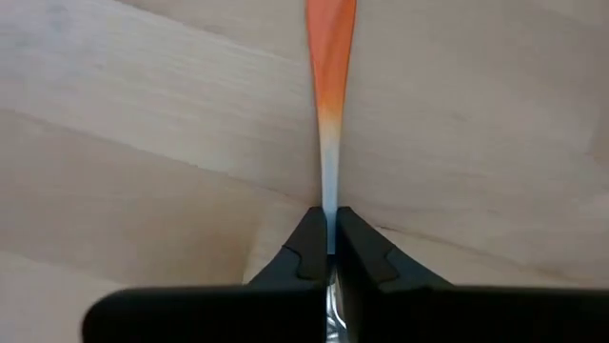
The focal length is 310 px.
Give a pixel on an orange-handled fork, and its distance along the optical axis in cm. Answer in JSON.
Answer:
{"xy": [330, 57], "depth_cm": 10.2}

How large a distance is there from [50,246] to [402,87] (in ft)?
0.461

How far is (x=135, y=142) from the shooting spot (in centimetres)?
11.1

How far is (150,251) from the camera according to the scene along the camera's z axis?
4.42 inches

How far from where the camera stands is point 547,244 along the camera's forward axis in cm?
11.1

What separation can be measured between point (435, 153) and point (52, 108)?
139 millimetres

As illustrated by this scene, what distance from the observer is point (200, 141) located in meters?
0.111

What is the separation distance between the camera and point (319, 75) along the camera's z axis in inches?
4.04

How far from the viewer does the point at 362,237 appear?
0.259 feet

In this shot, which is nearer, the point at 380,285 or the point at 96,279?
the point at 380,285

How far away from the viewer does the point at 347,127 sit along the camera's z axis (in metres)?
0.111

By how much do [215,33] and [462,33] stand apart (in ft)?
0.290

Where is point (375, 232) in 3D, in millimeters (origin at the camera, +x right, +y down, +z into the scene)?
(19, 16, 81)

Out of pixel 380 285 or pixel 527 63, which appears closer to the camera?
pixel 380 285

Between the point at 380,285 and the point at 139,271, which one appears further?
the point at 139,271

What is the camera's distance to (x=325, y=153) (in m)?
0.103

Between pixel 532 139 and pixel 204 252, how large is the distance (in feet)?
0.412

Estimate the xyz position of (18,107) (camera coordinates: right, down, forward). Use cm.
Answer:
(-10.2, -2.3, 11.1)
